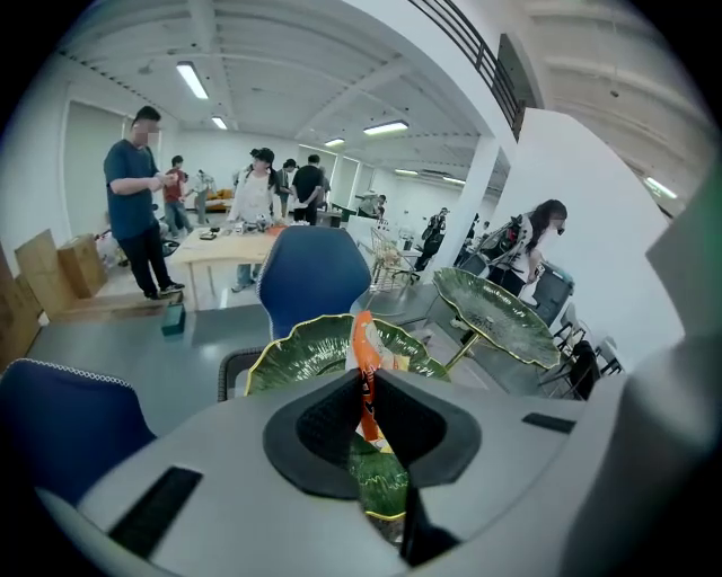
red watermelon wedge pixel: can't see any red watermelon wedge
depth of the spot at pixel [377, 305] (centimetres): 178.2
depth of the spot at pixel [283, 309] (centimetres): 58.2
pixel of the orange snack packet: [362, 345]
